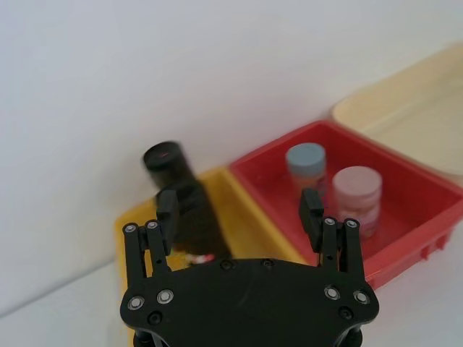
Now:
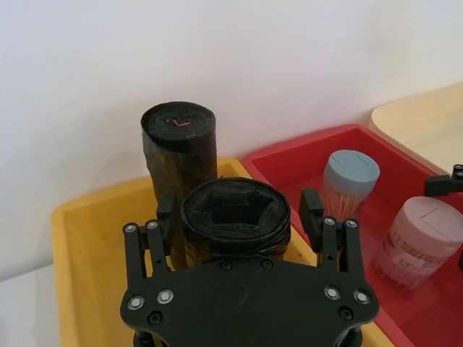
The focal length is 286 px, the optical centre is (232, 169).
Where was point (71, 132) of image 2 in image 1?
[114, 171]
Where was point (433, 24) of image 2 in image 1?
[363, 29]
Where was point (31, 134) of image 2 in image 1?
[93, 177]
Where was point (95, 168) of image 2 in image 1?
[133, 190]
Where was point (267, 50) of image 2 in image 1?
[226, 90]
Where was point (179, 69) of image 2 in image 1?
[169, 118]
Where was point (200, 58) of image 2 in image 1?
[180, 109]
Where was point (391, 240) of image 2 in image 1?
[335, 203]
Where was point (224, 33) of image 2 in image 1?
[191, 89]
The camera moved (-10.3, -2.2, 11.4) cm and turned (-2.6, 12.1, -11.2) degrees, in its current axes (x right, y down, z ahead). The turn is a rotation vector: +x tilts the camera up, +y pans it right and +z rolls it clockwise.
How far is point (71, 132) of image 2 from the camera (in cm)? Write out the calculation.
Same point in image 1: (114, 171)
Lens distortion: small
Corrected for the turn = (114, 171) rotated by (2.6, -12.1, 11.2) degrees = (39, 125)
Disparity in x = 39 − 71 = -32 px
Pixels from centre = 39 − 232 = -193 px
Depth = (focal length × move right − pixels from centre × move ahead) ÷ disparity = (286 × (-10.3) − (-193) × 11.4) ÷ (-32) = (-2945.8 − (-2200.2)) ÷ (-32) = -745.6 ÷ (-32) = 23.3 cm
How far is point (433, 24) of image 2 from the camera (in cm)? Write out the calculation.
Same point in image 1: (363, 29)
Lens distortion: small
Corrected for the turn = (363, 29) rotated by (2.6, -12.1, 11.2) degrees = (321, 45)
Disparity in x = 321 − 433 = -112 px
Pixels from centre = 321 − 232 = 89 px
Depth = (focal length × move right − pixels from centre × move ahead) ÷ disparity = (286 × (-10.3) − 89 × 11.4) ÷ (-112) = (-2945.8 − 1014.6) ÷ (-112) = -3960.4 ÷ (-112) = 35.4 cm
